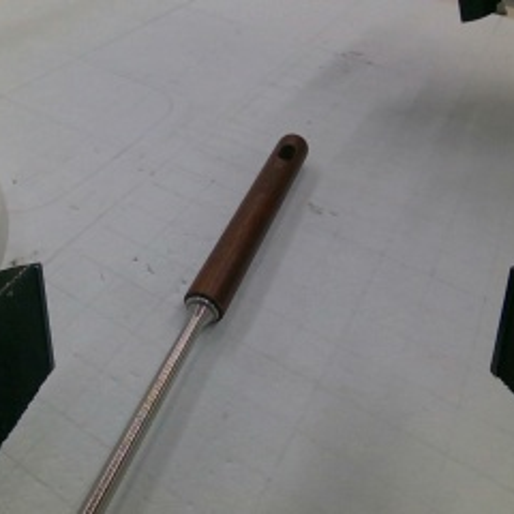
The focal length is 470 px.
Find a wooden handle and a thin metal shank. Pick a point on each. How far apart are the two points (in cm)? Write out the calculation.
Wooden handle: at (217, 283), depth ≈ 18.6 cm
Thin metal shank: at (204, 315), depth ≈ 18.2 cm
Difference in the image plane ≈ 1.3 cm
Depth difference = 18.6 - 18.2 = 0.4 cm
Total distance = √(difference in the image plane² + depth difference²) = √(1.3² + 0.4²) = 1.4 cm
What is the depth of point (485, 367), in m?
0.19
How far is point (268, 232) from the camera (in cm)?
22.9
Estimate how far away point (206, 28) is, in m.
0.39
